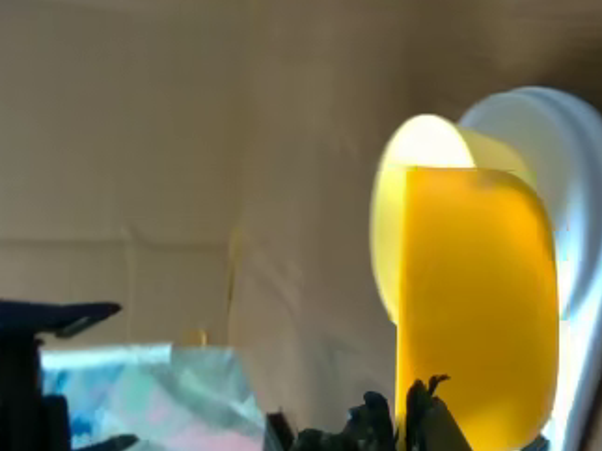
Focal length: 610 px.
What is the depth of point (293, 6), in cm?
82.3
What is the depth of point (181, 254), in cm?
108.7
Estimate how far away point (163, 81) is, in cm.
99.6
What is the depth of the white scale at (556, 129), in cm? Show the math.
True size ~ 19.5 cm
Edges: (538, 88), (579, 449)
Size in pixels = sqrt((579 - 538)**2 + (449 - 88)**2) = 363 px
Distance from the camera = focal length * true size / size in pixels = 610 * 19.5 / 363 = 32.8 cm
